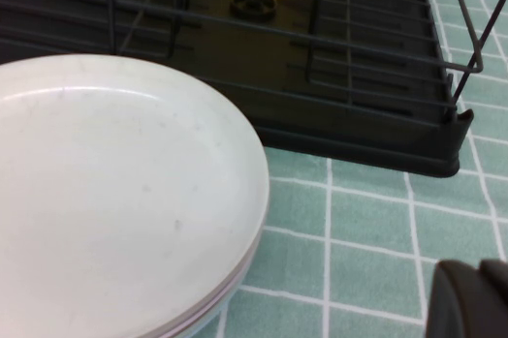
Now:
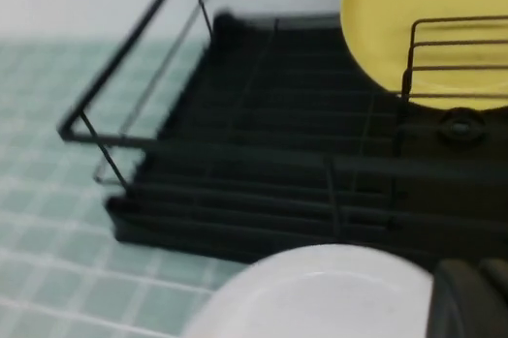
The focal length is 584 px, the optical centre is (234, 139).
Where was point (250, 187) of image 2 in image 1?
[12, 23]
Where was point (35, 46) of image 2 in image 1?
out of view
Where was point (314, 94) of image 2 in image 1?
out of view
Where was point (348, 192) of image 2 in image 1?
[129, 40]
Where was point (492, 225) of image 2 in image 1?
[272, 78]
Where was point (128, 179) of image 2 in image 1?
out of view
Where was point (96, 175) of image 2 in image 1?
out of view
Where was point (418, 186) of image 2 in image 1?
[204, 43]
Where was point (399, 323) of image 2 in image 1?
[167, 138]
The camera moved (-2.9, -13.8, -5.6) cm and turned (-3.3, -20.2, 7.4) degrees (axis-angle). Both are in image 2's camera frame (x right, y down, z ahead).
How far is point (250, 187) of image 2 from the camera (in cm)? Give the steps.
Match in image 1: (12, 23)
Lens distortion: small
Without the rotation = (12, 23) rotated by (3.3, 20.2, -7.4) degrees = (212, 12)
Parallax in y = 12 - 187 = -175 px
Pixels from centre = 12 - 139 = -127 px
Depth = (focal length × move down - pixels from centre × move ahead) / parallax = (584 × (-13.8) - (-127) × (-5.6)) / (-175) = (-8059.2 - 711.2) / (-175) = -8770.4 / (-175) = 50.1 cm
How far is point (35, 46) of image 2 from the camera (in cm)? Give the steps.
Match in image 1: out of view, so can't triangulate
Depth ≈ 76.9 cm
